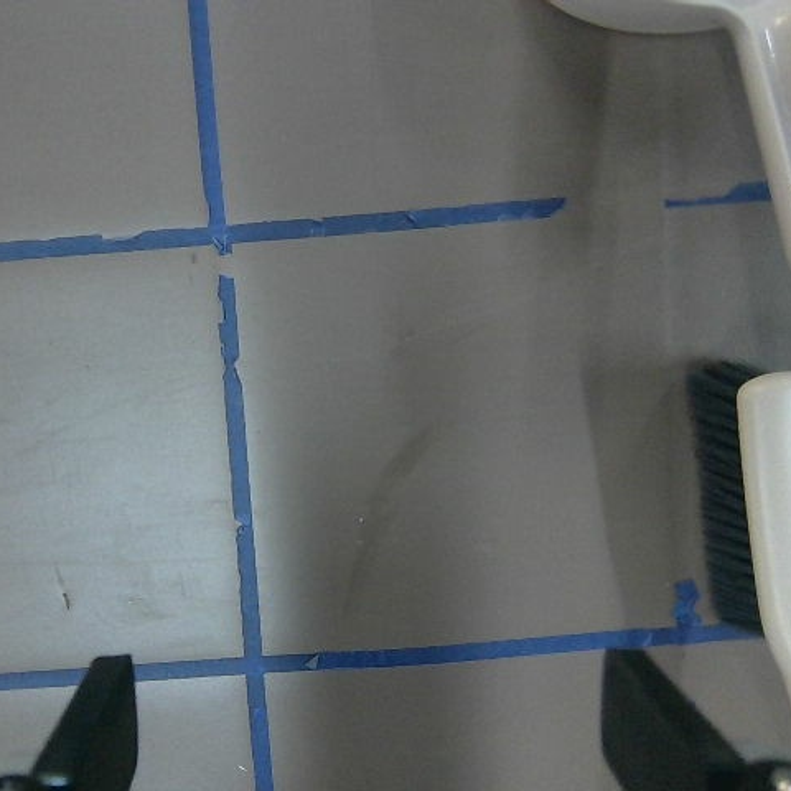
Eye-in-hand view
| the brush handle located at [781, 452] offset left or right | right 21.2 cm |
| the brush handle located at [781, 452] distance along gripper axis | 20.5 cm |
